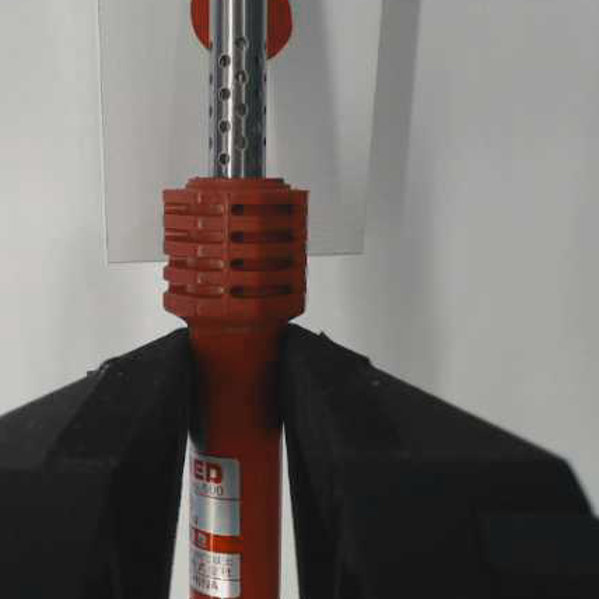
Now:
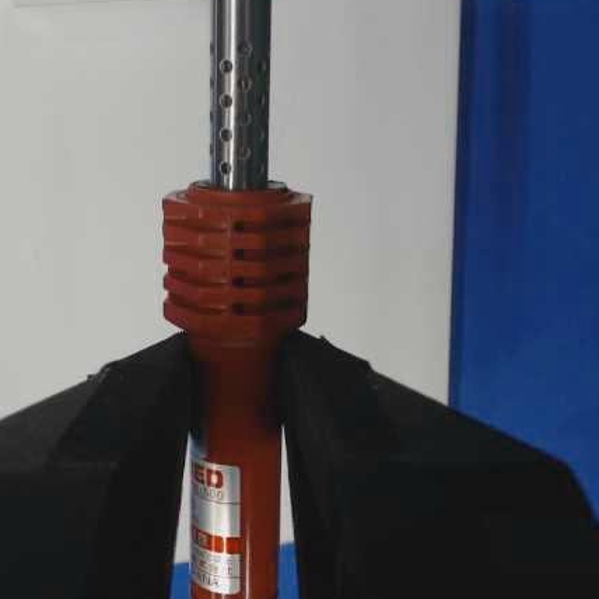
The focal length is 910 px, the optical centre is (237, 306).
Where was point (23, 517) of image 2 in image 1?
on the gripper
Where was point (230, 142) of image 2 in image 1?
moved
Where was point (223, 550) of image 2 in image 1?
moved
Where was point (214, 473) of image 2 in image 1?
moved
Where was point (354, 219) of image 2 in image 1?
hidden
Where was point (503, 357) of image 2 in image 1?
out of view
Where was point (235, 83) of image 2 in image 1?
moved
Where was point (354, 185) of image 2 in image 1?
hidden
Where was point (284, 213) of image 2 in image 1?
moved
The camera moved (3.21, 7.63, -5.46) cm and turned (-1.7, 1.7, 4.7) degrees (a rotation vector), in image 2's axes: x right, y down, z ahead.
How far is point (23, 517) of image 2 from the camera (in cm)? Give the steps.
Same point in image 1: it moves with the camera, so can't triangulate
Depth by eye ≈ 7.7 cm
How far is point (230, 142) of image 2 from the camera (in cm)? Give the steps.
Same point in image 1: it moved, so can't triangulate
Depth by eye ≈ 14.8 cm
